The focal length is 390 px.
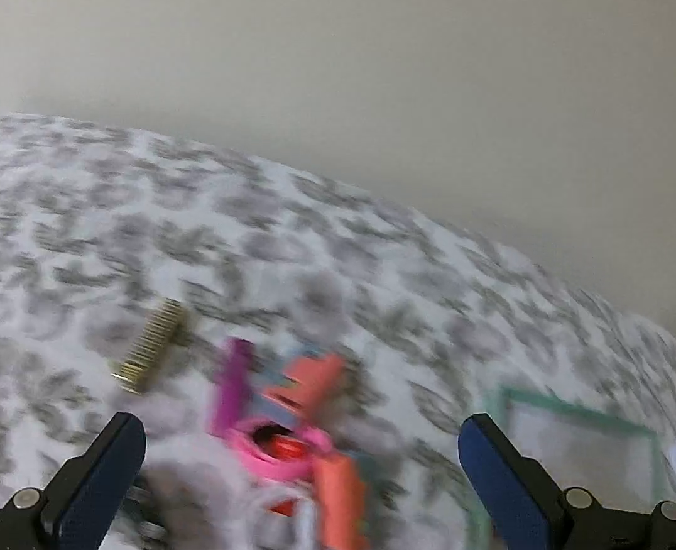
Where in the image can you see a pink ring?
(275, 452)

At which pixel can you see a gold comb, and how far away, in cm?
[150, 343], 25.8 cm

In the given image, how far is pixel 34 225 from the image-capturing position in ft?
1.08

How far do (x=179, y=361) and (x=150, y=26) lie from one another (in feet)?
1.45

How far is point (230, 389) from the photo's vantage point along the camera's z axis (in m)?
0.26

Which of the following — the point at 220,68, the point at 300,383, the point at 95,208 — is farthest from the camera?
the point at 220,68

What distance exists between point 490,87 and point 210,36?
333 mm

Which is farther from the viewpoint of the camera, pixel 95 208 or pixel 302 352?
pixel 95 208

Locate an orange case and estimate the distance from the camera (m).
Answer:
[342, 505], 0.194 m

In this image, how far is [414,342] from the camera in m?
0.33

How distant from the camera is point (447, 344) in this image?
1.096 ft

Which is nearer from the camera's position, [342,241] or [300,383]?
[300,383]

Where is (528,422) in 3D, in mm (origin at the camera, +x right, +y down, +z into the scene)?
(170, 124, 293)

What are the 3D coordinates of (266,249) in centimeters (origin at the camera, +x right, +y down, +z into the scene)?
(-6.9, -2.5, 36.7)

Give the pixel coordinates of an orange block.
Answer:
[320,373]

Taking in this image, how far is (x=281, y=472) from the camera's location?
0.685 ft

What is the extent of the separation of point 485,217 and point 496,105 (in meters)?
0.14

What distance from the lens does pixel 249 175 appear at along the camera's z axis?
1.435ft

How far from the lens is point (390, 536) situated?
217 mm

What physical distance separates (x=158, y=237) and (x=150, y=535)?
0.898 ft

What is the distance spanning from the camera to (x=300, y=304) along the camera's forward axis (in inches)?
13.00
